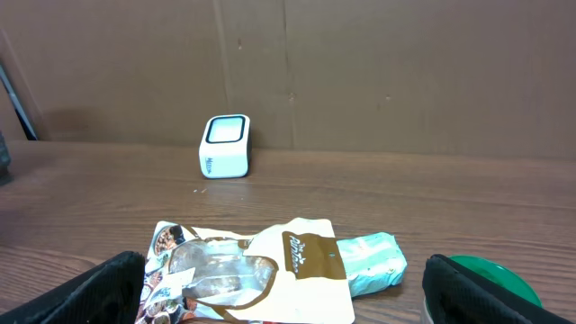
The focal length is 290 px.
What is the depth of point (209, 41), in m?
0.60
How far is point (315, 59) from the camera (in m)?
0.56
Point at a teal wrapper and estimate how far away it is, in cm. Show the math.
Location: (373, 256)
Edge pixels: (345, 269), (401, 253)
Size in pixels = √((401 - 345)² + (269 - 253)²) = 58 px
True size ≈ 6.1 cm
Distance from the camera = focal length × true size / size in pixels = 290 × 6.1 / 58 = 30.5 cm
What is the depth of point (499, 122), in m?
0.52
